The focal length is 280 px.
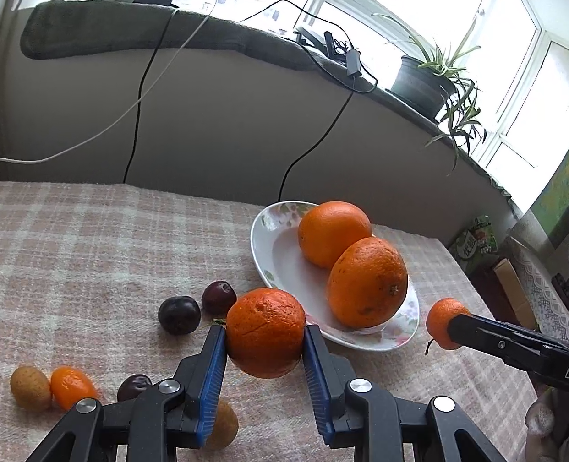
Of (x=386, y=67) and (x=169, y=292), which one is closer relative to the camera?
(x=169, y=292)

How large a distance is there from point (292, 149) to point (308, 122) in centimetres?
5.1

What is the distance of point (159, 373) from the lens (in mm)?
140

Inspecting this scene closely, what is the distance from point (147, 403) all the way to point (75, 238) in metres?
0.184

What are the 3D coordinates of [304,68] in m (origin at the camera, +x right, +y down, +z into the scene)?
(0.032, -0.235, 0.358)

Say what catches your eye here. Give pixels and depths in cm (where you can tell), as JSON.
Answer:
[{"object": "dark cherry", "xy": [135, 386]}, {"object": "kumquat", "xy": [71, 387], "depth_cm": 9.5}, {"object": "brown longan", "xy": [30, 387]}, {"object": "rough-skinned mandarin", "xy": [266, 337], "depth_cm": 10.2}, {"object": "potted plant", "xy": [431, 80], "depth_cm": 48.2}, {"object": "floral plate", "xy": [275, 250], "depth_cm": 24.9}]

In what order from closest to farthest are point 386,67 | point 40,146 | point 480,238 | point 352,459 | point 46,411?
point 46,411 < point 352,459 < point 40,146 < point 480,238 < point 386,67

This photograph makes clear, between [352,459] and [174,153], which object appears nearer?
[352,459]

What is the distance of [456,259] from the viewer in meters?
0.819

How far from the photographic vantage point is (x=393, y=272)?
200 mm

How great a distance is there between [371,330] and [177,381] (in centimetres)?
18.5

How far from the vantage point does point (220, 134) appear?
0.379 meters

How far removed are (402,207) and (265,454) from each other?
606mm

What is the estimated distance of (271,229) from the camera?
0.258 metres

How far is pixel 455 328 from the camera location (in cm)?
14.7

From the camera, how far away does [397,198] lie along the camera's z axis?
0.597m

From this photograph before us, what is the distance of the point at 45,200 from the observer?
0.633 feet

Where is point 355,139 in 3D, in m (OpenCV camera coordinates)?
(0.124, -0.162, 0.466)
